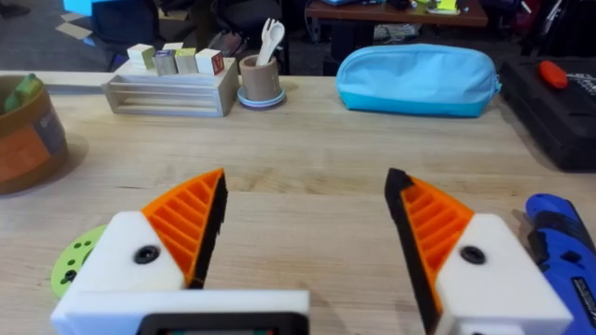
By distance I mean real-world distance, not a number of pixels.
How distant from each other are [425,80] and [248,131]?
0.893 feet

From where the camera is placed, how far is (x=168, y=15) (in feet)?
7.761

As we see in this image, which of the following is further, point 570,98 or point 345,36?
point 345,36

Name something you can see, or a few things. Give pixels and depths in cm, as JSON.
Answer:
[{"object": "blue-handled screwdriver", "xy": [561, 241], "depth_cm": 30.1}]

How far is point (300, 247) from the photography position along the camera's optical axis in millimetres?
342

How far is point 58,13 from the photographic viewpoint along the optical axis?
3912mm

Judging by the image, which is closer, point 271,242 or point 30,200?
point 271,242

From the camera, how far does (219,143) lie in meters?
0.480

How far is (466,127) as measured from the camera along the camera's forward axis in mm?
504

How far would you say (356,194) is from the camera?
39.9 cm

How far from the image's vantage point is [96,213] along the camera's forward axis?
38.1cm

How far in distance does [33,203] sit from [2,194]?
4.7 cm

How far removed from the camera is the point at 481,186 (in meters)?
0.406

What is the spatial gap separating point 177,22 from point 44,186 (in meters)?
2.091

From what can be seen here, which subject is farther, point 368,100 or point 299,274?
point 368,100

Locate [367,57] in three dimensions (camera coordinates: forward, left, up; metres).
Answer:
(0.506, -0.097, 0.157)

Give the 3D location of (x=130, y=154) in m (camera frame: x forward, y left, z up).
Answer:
(0.463, 0.233, 0.011)

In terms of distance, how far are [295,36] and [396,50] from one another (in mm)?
3000
